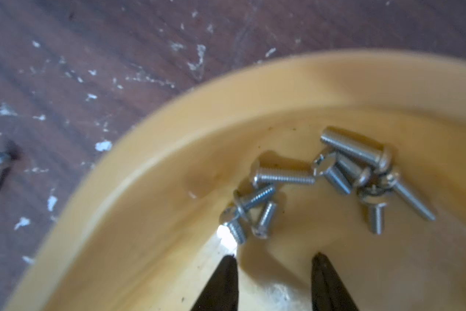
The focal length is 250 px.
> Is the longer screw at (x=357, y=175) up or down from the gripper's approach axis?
Up.
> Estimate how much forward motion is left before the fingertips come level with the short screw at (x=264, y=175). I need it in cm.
1.3 centimeters.
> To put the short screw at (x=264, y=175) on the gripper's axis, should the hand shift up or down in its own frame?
Up.
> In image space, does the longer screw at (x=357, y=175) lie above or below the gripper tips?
Above.
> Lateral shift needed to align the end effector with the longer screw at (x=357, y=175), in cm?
3.1 centimeters to the right.
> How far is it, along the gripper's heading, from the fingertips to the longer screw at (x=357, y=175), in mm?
10 millimeters.
